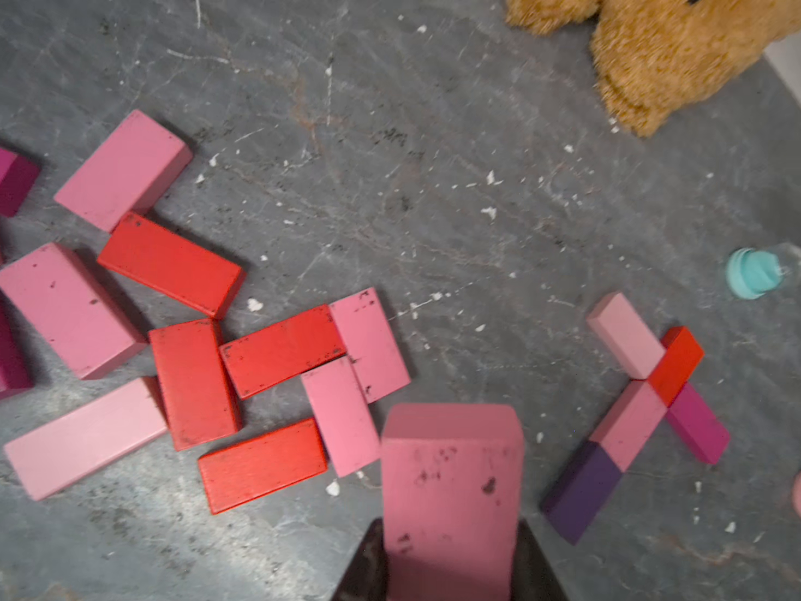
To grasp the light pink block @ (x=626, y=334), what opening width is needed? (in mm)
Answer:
34 mm.
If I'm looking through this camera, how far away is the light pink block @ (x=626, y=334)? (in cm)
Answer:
27.7 cm.
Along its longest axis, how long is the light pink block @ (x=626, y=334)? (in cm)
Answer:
6.4 cm.
